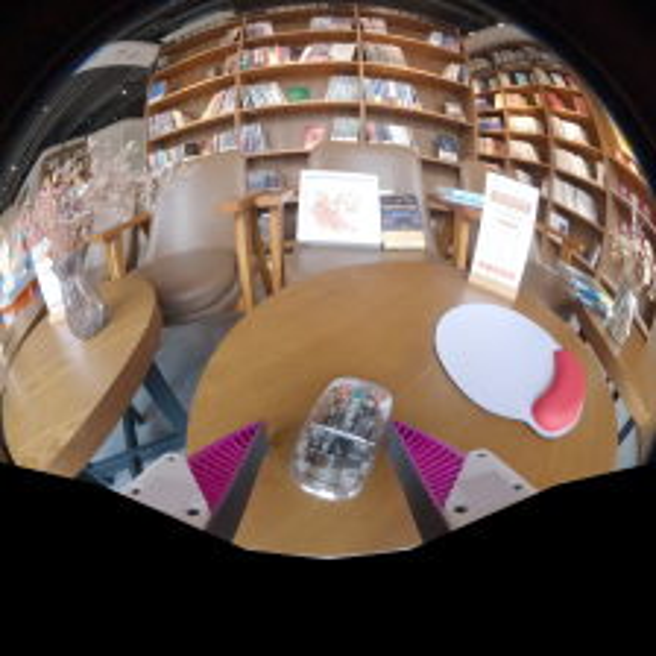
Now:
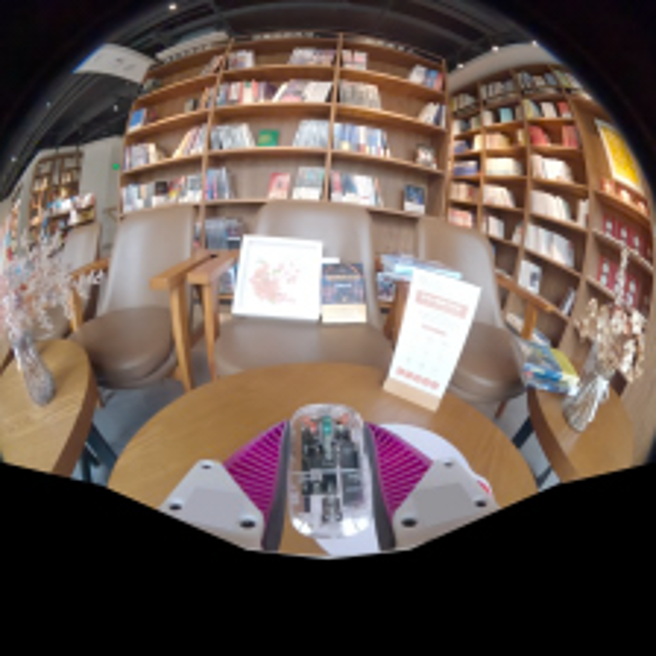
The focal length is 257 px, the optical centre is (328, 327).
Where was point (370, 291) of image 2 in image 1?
[425, 220]
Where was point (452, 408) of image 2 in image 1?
[527, 300]
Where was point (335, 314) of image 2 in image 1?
[396, 240]
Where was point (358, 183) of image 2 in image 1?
[393, 132]
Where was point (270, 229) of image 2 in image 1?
[324, 166]
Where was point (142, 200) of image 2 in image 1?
[172, 163]
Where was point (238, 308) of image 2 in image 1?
[302, 236]
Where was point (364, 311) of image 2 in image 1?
[422, 238]
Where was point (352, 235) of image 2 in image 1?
[403, 171]
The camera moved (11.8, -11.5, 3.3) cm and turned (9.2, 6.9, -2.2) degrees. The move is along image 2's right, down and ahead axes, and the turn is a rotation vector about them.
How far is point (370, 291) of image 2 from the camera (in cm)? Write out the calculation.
Same point in image 1: (425, 220)
Lens distortion: too large to triangulate
Depth ≈ 92.0 cm
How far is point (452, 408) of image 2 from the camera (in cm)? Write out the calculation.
Same point in image 1: (527, 300)
Lens distortion: too large to triangulate
Depth ≈ 40.2 cm
